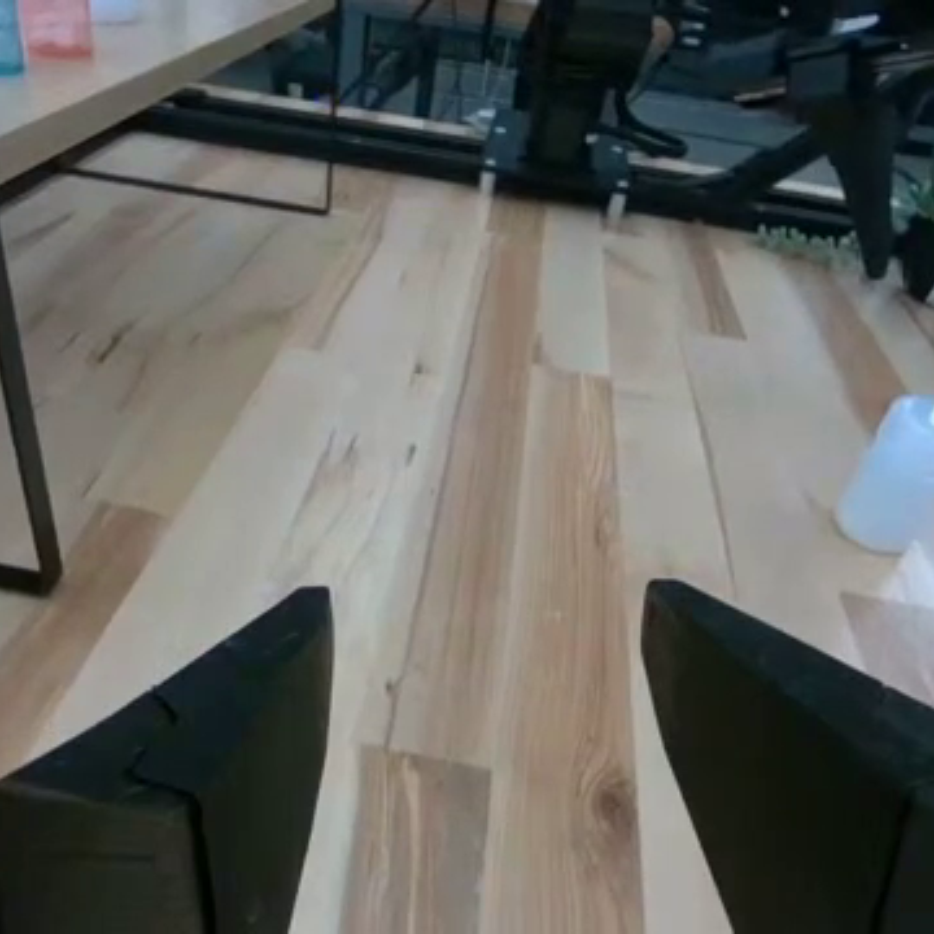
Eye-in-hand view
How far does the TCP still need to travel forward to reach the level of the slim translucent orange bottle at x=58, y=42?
The fingertips would come level with the slim translucent orange bottle at x=58, y=42 after a forward move of 0.227 meters.
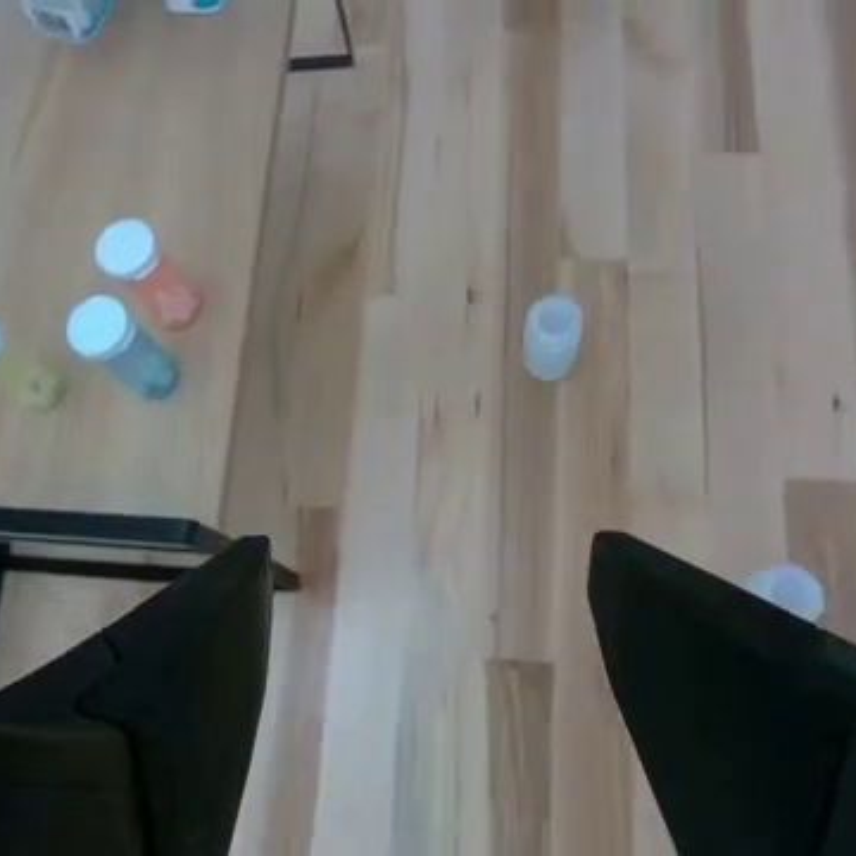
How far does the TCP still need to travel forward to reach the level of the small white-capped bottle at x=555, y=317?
The fingertips would come level with the small white-capped bottle at x=555, y=317 after a forward move of 0.347 meters.
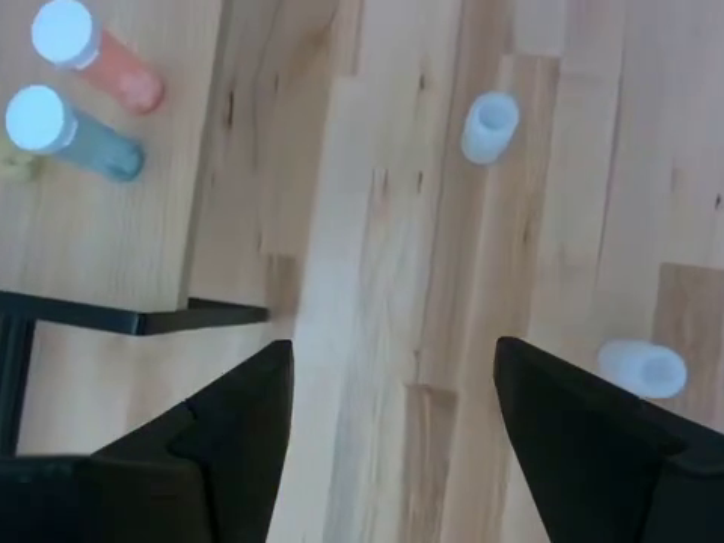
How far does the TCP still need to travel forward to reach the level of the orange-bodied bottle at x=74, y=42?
The fingertips would come level with the orange-bodied bottle at x=74, y=42 after a forward move of 0.118 meters.
